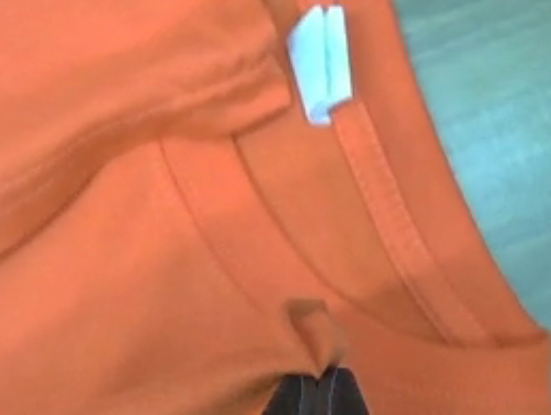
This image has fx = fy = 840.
Someone sharing the camera's viewpoint is told to glance toward the orange fabric at pixel (13, 221). With 12 o'clock straight ahead, should they glance nearer 3 o'clock or 9 o'clock? Return JSON.
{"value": "9 o'clock"}
If the robot turns its camera a little to the right, does the orange fabric at pixel (13, 221) move toward the middle of the view? Return JSON.
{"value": "no"}
